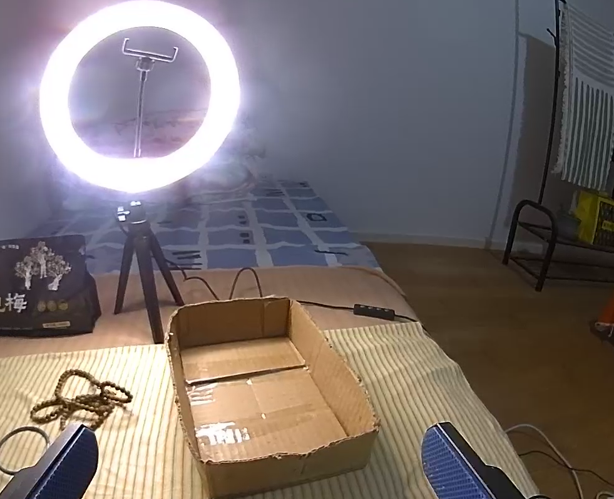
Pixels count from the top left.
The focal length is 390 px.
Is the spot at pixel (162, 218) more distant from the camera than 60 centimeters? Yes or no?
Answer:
yes
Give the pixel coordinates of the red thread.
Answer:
I don't see the red thread anywhere in the frame.
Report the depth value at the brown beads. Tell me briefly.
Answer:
Maybe 36.5 centimeters.
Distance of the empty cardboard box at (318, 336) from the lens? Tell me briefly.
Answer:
Looks like 45.1 centimeters.
